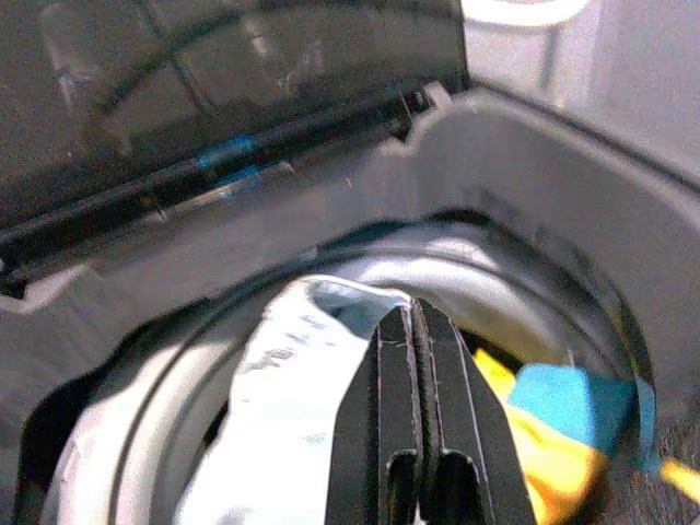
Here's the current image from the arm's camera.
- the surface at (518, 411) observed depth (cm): 35
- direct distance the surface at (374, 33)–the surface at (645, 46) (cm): 47
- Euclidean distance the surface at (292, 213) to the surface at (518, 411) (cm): 24
